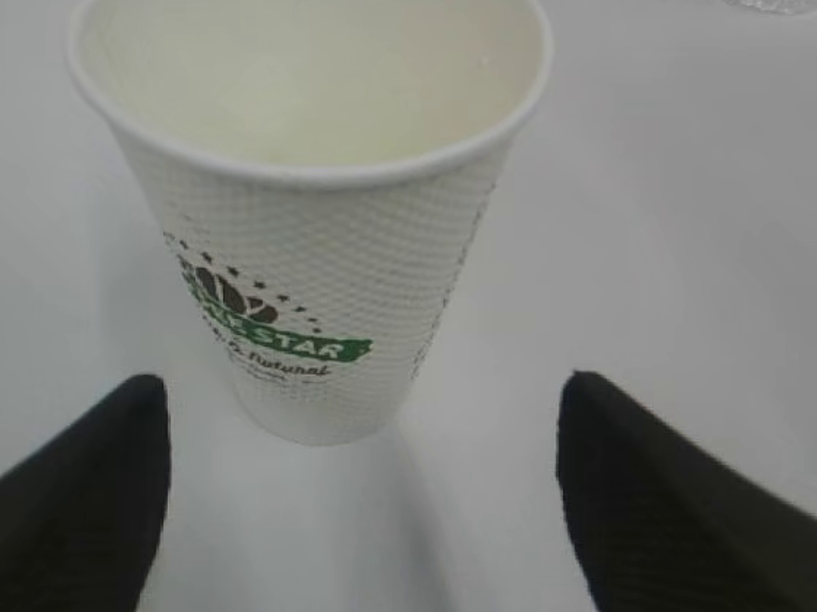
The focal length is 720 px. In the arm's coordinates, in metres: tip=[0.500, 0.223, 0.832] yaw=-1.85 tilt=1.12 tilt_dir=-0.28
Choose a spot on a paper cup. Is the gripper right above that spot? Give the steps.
Paper cup: at (317, 188)
Where the gripper would land: (353, 589)
Offset right in the image: about -0.009 m
Offset up in the image: about 0.023 m
Image right, in the arm's axes = (cos(yaw), sin(yaw)) = (cos(-1.85), sin(-1.85)) = (-0.276, -0.961)
Image up, in the arm's axes = (-sin(yaw), cos(yaw)) = (0.961, -0.276)
Move = offset right * image right + offset up * image up = -0.009 * (-0.276, -0.961) + 0.023 * (0.961, -0.276) = (0.025, 0.002) m
Target = tip + move = (0.500, 0.223) + (0.025, 0.002) = (0.525, 0.225) m
Distance to move = sqrt(0.025^2 + 0.002^2) = 0.025 m
Lined up (within 0.02 m)? 0.025 >= 0.02, so no
